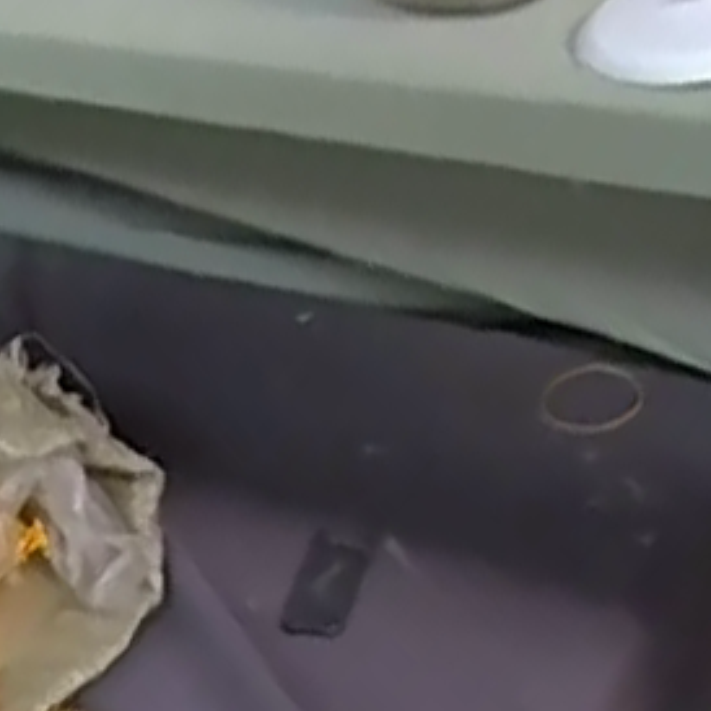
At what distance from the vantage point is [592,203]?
1.590 ft

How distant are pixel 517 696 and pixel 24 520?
0.188 meters

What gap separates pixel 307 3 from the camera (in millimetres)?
527

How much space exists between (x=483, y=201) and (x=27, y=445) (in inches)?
6.95

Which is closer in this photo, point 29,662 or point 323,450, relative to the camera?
point 29,662

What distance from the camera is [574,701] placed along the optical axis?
20.16 inches

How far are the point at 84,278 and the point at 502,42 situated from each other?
0.356 meters

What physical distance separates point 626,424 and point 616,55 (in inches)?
7.53

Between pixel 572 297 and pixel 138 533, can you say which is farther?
pixel 572 297

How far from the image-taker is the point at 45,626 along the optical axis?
533mm

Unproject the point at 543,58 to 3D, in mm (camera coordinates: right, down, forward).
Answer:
(56, -89, 465)

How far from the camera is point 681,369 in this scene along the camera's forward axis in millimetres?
625

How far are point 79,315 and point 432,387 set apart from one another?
0.190 meters

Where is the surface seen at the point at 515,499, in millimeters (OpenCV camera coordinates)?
(62, 56, 590)

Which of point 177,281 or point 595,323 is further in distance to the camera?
point 177,281

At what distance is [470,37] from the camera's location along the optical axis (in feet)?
1.561

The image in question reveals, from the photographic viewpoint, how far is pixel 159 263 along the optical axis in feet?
2.541

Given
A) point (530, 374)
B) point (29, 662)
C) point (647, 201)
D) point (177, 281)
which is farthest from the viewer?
point (177, 281)

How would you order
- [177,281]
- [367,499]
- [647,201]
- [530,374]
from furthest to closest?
1. [177,281]
2. [530,374]
3. [367,499]
4. [647,201]

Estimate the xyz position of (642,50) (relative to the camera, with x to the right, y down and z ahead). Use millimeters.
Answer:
(85, -91, 465)

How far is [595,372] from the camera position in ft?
2.098

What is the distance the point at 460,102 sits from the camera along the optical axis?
463mm

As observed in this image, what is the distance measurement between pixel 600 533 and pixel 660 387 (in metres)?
0.087
